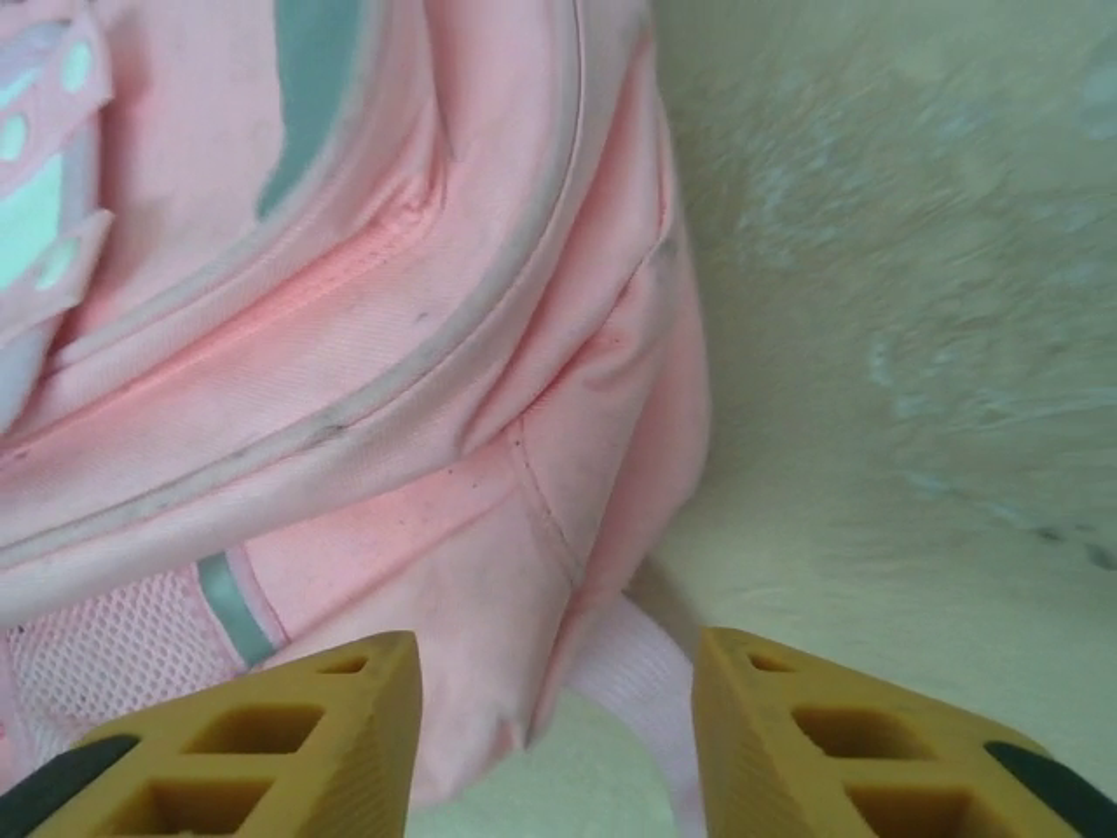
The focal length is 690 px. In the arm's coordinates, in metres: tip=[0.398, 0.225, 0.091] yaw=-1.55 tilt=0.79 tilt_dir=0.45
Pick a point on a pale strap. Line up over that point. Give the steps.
Pale strap: at (637, 690)
Going straight down, the gripper lands at: (694, 626)
Gap right in the image ≈ -0.014 m
Gap up in the image ≈ -0.016 m
Image right, in the arm's axes = (cos(yaw), sin(yaw)) = (cos(-1.55), sin(-1.55)) = (0.021, -1.000)
Image up, in the arm's axes = (-sin(yaw), cos(yaw)) = (1.000, 0.021)
Move = gap right × image right + gap up × image up = -0.014 × (0.021, -1.000) + (-0.016) × (1.000, 0.021) = (-0.016, 0.014) m
Goal = tip + move = (0.398, 0.225) + (-0.016, 0.014) = (0.382, 0.239) m
Length of the move = √((-0.016)² + 0.014²) = 0.021 m
Lined up before the move (within 0.02 m)? 0.021 ≥ 0.02, so no
